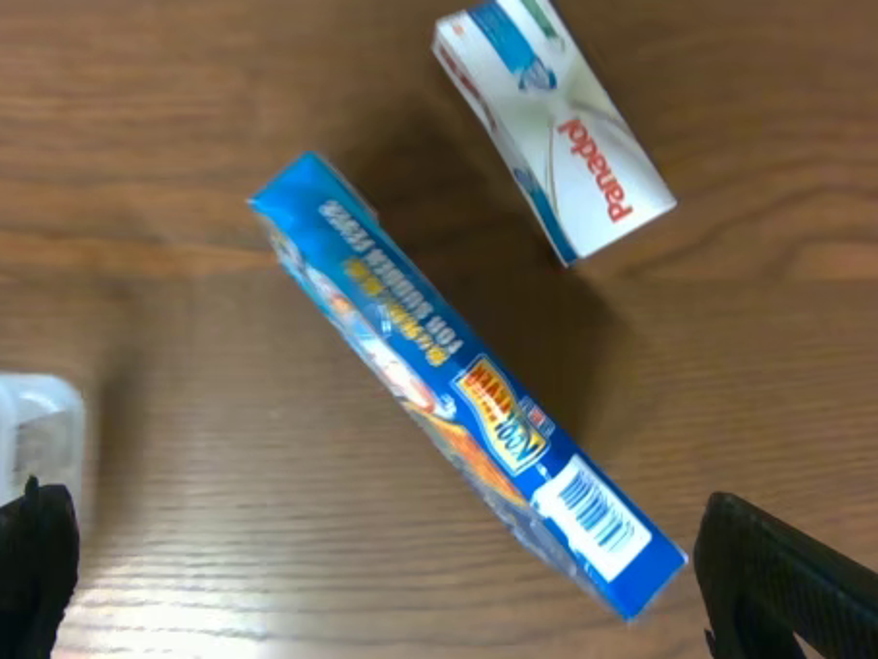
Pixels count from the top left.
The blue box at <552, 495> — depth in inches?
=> Approximately 7.1 inches
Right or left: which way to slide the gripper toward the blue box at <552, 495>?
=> Right
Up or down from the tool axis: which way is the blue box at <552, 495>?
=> Down
